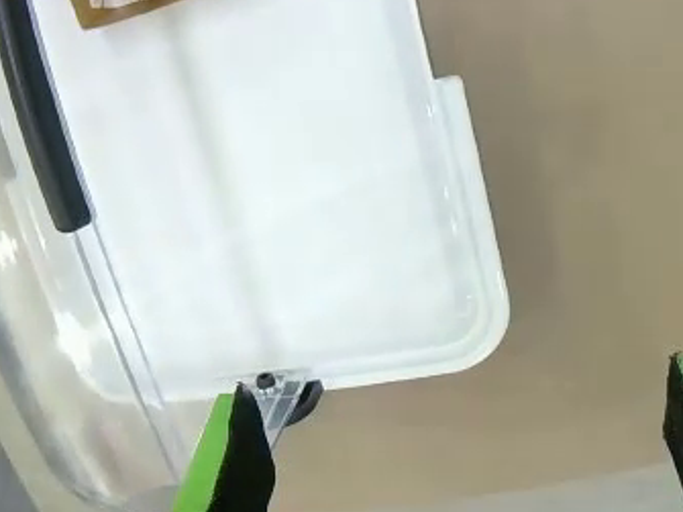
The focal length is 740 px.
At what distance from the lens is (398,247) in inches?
17.80

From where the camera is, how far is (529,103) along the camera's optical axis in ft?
1.343

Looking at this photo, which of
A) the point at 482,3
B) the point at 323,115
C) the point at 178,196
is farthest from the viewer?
the point at 178,196

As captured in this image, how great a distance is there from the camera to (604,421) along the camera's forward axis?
0.486m

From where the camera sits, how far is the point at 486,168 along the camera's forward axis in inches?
16.89

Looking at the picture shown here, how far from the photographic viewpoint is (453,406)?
19.62 inches

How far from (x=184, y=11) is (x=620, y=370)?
36.2 cm

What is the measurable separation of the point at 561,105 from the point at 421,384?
0.684 feet

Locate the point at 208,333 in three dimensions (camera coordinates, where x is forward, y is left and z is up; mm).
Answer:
(499, 90, -54)

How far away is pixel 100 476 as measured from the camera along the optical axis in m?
0.342

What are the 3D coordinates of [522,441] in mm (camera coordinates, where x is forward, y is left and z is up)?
(502, -126, -133)

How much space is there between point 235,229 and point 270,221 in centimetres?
2.4

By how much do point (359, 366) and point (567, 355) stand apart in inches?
5.38

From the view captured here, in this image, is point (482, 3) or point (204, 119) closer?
point (482, 3)

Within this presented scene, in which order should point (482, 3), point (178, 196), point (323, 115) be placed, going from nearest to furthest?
1. point (482, 3)
2. point (323, 115)
3. point (178, 196)

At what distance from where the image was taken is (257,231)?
46.4 centimetres

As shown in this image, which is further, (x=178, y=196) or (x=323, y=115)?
(x=178, y=196)

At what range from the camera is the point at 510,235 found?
0.443m

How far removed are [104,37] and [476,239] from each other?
259mm

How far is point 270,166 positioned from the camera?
1.463 feet

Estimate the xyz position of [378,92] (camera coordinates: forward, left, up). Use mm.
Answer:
(416, -21, 93)

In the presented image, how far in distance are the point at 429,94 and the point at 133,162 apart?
0.194 metres

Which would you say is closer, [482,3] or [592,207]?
[482,3]
